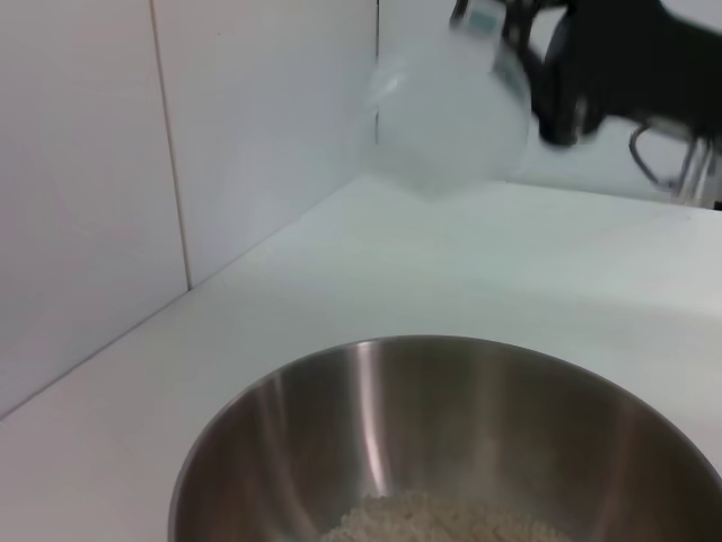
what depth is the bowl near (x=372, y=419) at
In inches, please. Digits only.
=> 15.1
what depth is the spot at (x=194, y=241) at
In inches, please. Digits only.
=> 23.5
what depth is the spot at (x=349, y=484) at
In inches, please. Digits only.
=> 14.8
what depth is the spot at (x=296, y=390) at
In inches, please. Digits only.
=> 13.9
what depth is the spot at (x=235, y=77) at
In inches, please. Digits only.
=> 23.4
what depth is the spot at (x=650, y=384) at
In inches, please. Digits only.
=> 19.0
